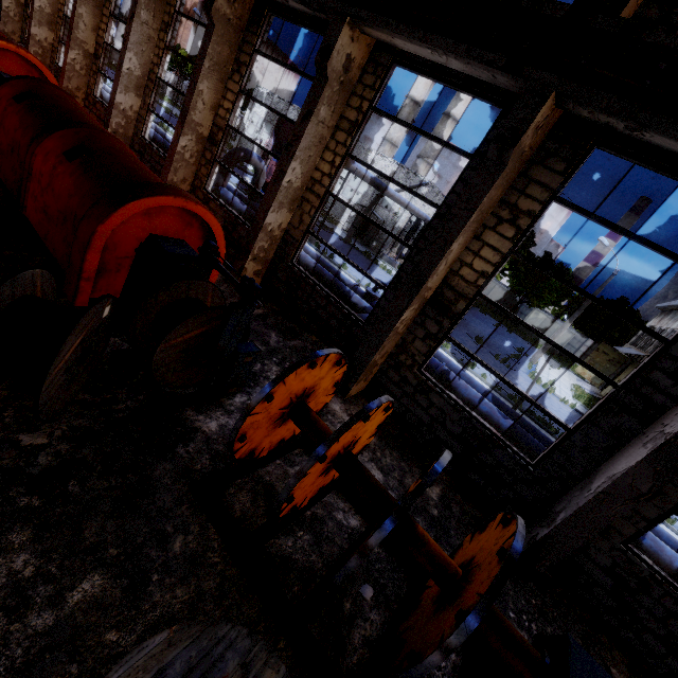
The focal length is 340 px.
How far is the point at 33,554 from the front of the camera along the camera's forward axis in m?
2.99

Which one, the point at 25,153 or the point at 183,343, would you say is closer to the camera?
the point at 183,343

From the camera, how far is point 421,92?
49531mm

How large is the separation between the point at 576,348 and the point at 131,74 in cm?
5028

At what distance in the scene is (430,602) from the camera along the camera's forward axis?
3.77 metres

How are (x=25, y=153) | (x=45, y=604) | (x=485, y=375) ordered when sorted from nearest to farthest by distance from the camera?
(x=45, y=604), (x=25, y=153), (x=485, y=375)

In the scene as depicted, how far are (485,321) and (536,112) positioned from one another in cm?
3166

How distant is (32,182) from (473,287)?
893 centimetres

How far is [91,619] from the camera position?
9.34 feet

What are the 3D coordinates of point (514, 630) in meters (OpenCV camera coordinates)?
(1.70, 2.83, 3.29)

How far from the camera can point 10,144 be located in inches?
283

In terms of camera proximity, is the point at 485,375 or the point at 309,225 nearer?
the point at 309,225

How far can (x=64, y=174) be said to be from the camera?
19.8 feet

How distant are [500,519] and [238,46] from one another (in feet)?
42.3

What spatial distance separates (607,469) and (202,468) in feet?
20.6

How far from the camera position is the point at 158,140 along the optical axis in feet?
57.5

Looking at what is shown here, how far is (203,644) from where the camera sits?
2.50 m

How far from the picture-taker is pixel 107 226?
16.9 ft

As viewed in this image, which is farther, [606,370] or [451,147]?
[606,370]

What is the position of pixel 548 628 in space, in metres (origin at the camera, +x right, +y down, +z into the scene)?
(3.30, 4.57, 5.35)

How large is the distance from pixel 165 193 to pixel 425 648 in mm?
6684

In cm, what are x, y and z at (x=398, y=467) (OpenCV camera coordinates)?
(118, 254, 669)

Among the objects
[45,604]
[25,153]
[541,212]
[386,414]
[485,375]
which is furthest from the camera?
[485,375]
